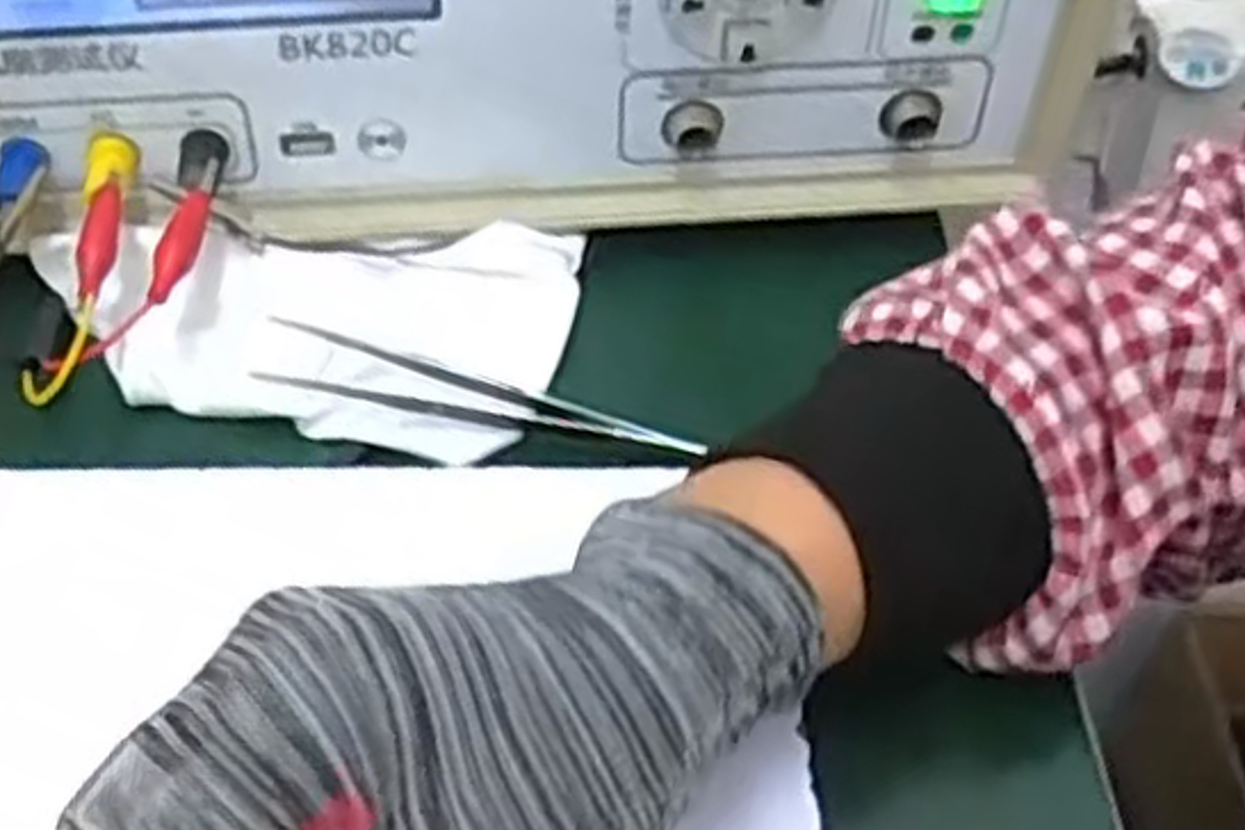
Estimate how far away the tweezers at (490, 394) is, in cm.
38.8
